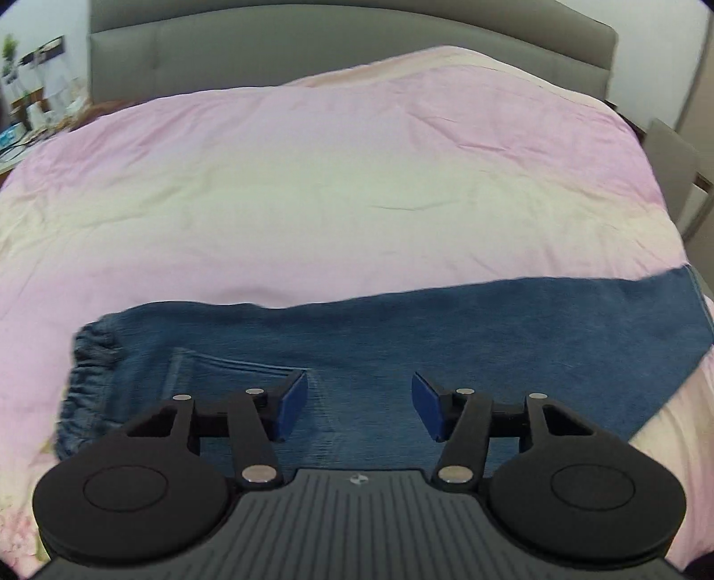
Operator: i need the depth for point x=463, y=477
(in millimeters) Number only.
Robot: 58
Operator: Estimate the camera's range to point x=264, y=277. (in millimeters) Number only.
Robot: 352
Operator: Taking depth into account, what's the distance between point x=493, y=386 and point x=264, y=277 (millimeters)? Number only.
Robot: 261
Operator: camera to point x=417, y=143 longer than camera to point x=493, y=386? (Y/N)
Robot: Y.
Operator: point x=333, y=159 or point x=357, y=22 nearer to camera
Robot: point x=333, y=159
Operator: Point x=463, y=477 to point x=357, y=22, how far (millimeters)? Number only.
Robot: 1030
Operator: How far off is point x=376, y=156 from whoever took this picture (millimeters)? Number only.
Robot: 520
